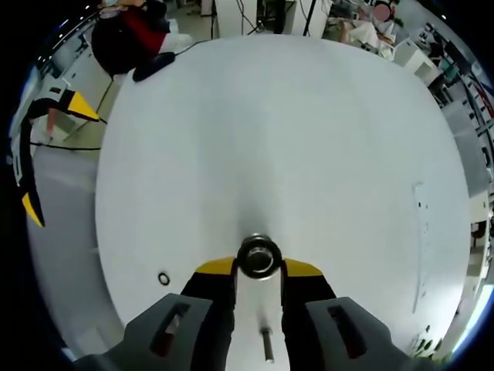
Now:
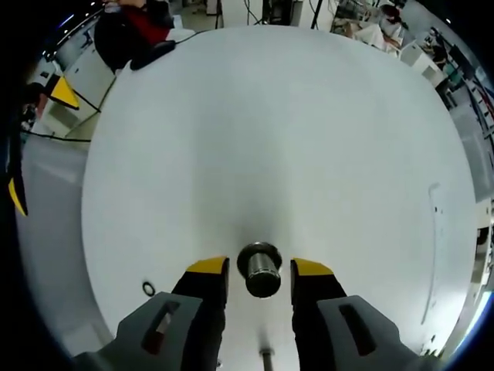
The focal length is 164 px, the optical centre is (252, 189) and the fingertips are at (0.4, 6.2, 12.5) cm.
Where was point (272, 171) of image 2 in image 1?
[266, 176]
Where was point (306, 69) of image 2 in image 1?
[297, 76]
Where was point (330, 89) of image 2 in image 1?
[318, 96]
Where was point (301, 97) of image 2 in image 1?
[291, 105]
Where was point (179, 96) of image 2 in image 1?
[182, 108]
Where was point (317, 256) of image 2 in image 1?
[306, 255]
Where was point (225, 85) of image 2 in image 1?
[222, 96]
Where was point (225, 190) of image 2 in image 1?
[226, 194]
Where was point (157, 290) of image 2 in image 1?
[172, 280]
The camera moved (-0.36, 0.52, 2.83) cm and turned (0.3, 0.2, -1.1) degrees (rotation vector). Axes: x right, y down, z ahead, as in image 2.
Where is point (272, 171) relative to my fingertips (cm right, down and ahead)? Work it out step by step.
In image 1: (266, 176)
Lens distortion: small
Without the rotation = (266, 176) rotated by (-0.3, -0.2, 1.1) degrees = (266, 177)
Parallax in x = 266 - 272 = -6 px, too small to triangulate
Depth by eye ≈ 15.6 cm
Right of the camera = (x - centre x) · depth / focal length = (272 - 252) · 15.6 / 164 = 1.9 cm
Down from the camera = (y - centre y) · depth / focal length = (171 - 189) · 15.6 / 164 = -1.7 cm
From the fingertips = (right, down, depth) - fingertips = (1.9, -1.7, 15.6) - (0.4, 6.2, 12.5) = (1.5, -7.9, 3.1) cm
Would closing now pinch that exact spot? no
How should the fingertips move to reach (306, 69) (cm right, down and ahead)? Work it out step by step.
In image 1: (297, 76)
Lens distortion: too large to triangulate
Depth by eye ≈ 19.4 cm
Right of the camera ≈ 8.4 cm
Down from the camera ≈ -18.5 cm
From the fingertips = (right, down, depth) - fingertips = (8.4, -18.5, 19.4) - (0.4, 6.2, 12.5) = (8.0, -24.7, 6.9) cm
Would closing now pinch that exact spot? no
